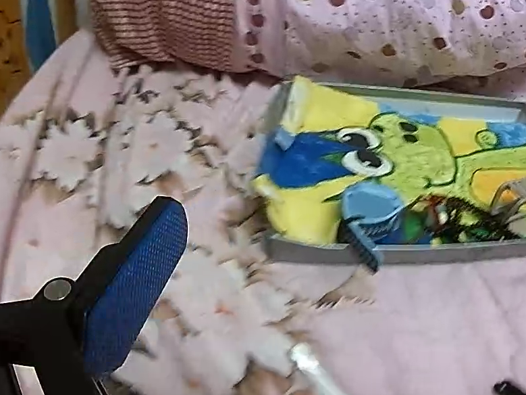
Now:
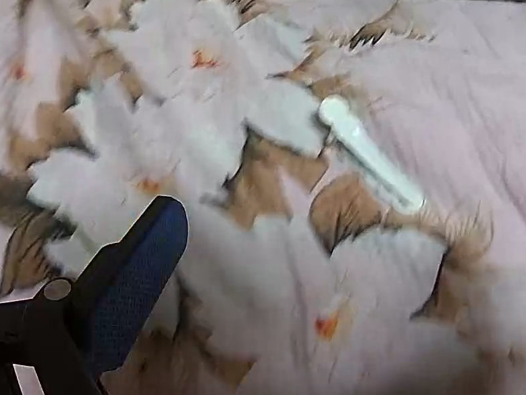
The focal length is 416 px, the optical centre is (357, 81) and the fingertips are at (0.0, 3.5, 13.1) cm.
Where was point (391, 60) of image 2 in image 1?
[340, 320]
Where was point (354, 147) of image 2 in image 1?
[310, 373]
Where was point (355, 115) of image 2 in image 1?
[314, 354]
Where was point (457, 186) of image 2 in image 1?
out of view
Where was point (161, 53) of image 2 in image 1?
[195, 299]
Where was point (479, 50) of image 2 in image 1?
[405, 311]
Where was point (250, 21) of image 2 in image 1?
[252, 285]
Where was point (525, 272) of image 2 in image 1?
out of view
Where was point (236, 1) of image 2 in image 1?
[244, 268]
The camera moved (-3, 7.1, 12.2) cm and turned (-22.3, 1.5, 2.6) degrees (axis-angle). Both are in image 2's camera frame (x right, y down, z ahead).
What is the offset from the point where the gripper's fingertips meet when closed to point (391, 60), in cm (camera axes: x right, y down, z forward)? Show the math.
Same point in image 1: (340, 320)
Lens distortion: too large to triangulate
Depth ≈ 20.0 cm
Right of the camera = (x − centre x) × depth ÷ focal length = (391 − 357) × 20.0 ÷ 416 = 1.6 cm
Down from the camera = (y − centre y) × depth ÷ focal length = (60 − 81) × 20.0 ÷ 416 = -1.0 cm
Offset = (right, down, depth) − fingertips = (1.6, -1.0, 20.0) − (0.0, 3.5, 13.1) = (1.6, -4.5, 6.9) cm
Would the fingertips close on that exact spot? no
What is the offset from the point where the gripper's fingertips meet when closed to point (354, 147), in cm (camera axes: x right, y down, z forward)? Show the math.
Same point in image 1: (310, 373)
Lens distortion: too large to triangulate
Depth ≈ 16.2 cm
Right of the camera = (x − centre x) × depth ÷ focal length = (354 − 357) × 16.2 ÷ 416 = -0.1 cm
Down from the camera = (y − centre y) × depth ÷ focal length = (147 − 81) × 16.2 ÷ 416 = 2.6 cm
Offset = (right, down, depth) − fingertips = (-0.1, 2.6, 16.2) − (0.0, 3.5, 13.1) = (-0.1, -0.9, 3.1) cm
Would the fingertips close on that exact spot? no
